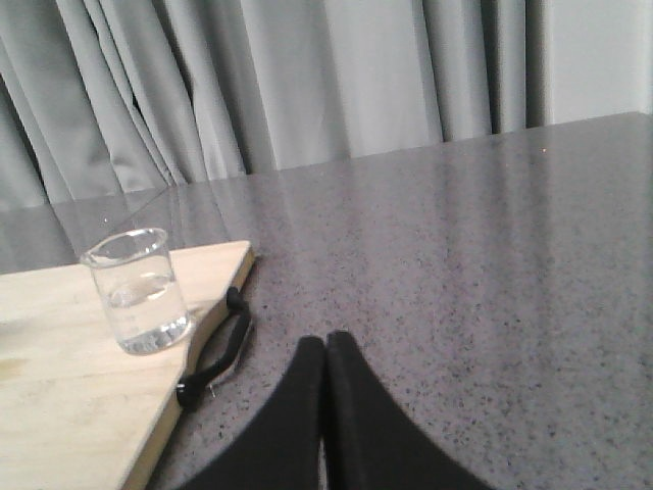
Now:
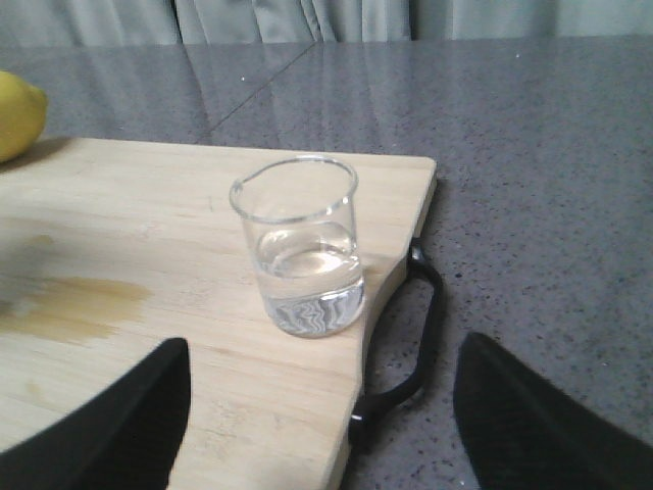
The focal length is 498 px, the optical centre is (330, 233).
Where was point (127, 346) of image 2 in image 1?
[11, 391]
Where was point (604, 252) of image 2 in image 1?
[357, 274]
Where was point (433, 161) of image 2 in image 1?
[248, 242]
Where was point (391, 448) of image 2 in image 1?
[210, 404]
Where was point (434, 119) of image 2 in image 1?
[258, 222]
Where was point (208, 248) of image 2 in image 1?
[74, 325]
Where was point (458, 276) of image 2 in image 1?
[265, 307]
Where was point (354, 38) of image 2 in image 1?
[202, 178]
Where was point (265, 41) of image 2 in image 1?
[126, 191]
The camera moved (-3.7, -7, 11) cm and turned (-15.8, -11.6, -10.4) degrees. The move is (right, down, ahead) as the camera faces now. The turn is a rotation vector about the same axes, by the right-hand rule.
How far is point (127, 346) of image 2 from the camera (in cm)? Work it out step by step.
Same point in image 1: (11, 391)
Lens distortion: small
Without the rotation = (11, 391) rotated by (15.8, 11.6, 10.4) degrees = (137, 197)
Shift in y = 197 - 346 = -149 px
Pixels from centre = 197 - 233 = -36 px
Depth = (focal length · move down - pixels from centre · move ahead) / shift = (498 · (-7) - (-36) · 11) / (-149) = (-3486 - (-396)) / (-149) = -3090 / (-149) = 20.7 cm
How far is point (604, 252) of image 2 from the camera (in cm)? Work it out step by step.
Same point in image 1: (357, 274)
Lens distortion: small
Without the rotation = (357, 274) rotated by (15.8, 11.6, 10.4) degrees = (466, 149)
Shift in x = 466 - 604 = -138 px
Pixels from centre = 466 - 330 = 136 px
Depth = (focal length · move right - pixels from centre · move ahead) / shift = (498 · (-3.7) - 136 · 11) / (-138) = (-1842.6 - 1496) / (-138) = -3338.6 / (-138) = 24.2 cm
